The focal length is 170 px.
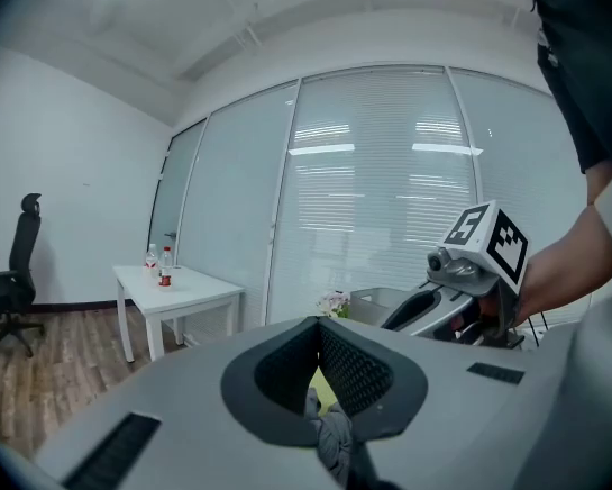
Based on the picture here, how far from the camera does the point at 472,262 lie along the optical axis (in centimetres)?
11.9

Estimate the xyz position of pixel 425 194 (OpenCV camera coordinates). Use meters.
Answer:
(0.580, -0.241, 0.697)

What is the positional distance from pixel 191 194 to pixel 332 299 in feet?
5.003

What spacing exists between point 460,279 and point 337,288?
0.748 metres

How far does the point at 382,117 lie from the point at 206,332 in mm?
1956

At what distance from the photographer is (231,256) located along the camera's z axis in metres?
1.124

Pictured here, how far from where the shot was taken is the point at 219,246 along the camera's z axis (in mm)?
1179

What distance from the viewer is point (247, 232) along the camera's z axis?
1.078 metres

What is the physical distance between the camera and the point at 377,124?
0.794m

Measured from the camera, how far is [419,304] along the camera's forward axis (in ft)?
0.562

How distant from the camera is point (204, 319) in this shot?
1201mm

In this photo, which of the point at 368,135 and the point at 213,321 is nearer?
the point at 368,135

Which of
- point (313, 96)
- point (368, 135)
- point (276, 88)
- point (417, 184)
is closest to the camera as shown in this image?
point (417, 184)

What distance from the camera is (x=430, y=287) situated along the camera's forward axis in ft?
0.559

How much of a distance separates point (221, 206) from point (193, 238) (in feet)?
1.374

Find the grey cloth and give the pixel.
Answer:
[336,441]

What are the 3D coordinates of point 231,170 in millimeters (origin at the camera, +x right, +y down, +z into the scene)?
(-574, -566, 1182)

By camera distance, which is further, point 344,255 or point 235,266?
point 235,266
